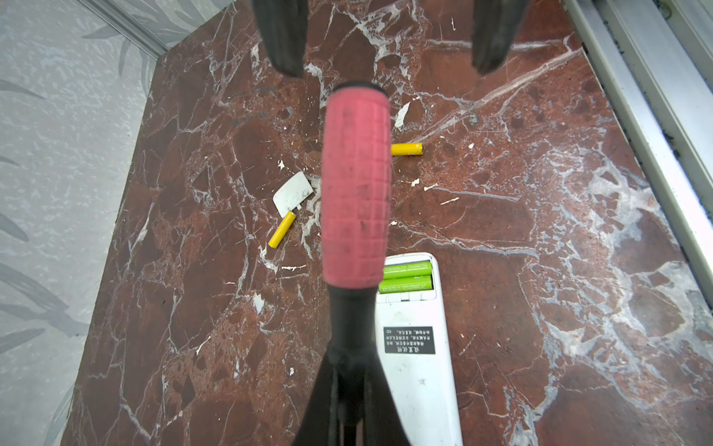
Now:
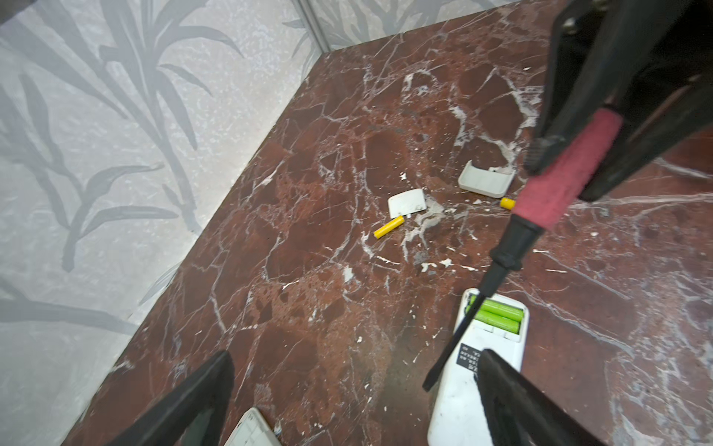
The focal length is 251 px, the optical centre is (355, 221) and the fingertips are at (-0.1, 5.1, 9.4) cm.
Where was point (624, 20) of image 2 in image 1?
out of view
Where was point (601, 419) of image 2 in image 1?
[530, 336]
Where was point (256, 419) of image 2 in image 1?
out of view
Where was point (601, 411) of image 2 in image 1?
[528, 328]
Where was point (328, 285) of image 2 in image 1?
[242, 325]
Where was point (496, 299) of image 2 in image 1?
[402, 260]
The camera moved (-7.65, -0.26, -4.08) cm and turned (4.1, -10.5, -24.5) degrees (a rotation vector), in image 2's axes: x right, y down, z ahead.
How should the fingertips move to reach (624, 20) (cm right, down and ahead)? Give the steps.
Same point in image 1: out of view, so can't triangulate
Estimated depth ≈ 8.4 cm
Right of the camera ≈ 9.0 cm
Down from the camera ≈ -6.3 cm
From the fingertips = (right, down, depth) - fingertips = (9.0, -6.3, 8.4) - (-0.1, 5.1, 9.4) = (9.1, -11.4, -1.0) cm
If I closed now, would that point be between the fingertips? no
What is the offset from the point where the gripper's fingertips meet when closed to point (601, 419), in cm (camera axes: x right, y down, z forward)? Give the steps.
Same point in image 1: (530, 336)
Lens distortion: small
Corrected for the turn = (530, 336) rotated by (-4.1, 10.5, 24.5) degrees = (534, 464)
Shift in x = 534 - 601 = -67 px
Pixels from centre = 534 - 355 = 179 px
Depth = (focal length · move right - pixels from centre · move ahead) / shift = (251 · (-7.65) - 179 · (-4.08)) / (-67) = (-1920.15 - (-730.32)) / (-67) = -1189.83 / (-67) = 17.8 cm
Right of the camera ≈ 17.5 cm
Down from the camera ≈ 13.2 cm
From the fingertips = (right, down, depth) - fingertips = (17.5, 13.2, 17.8) - (-0.1, 5.1, 9.4) = (17.6, 8.1, 8.4) cm
If I closed now, would that point be between the fingertips? no
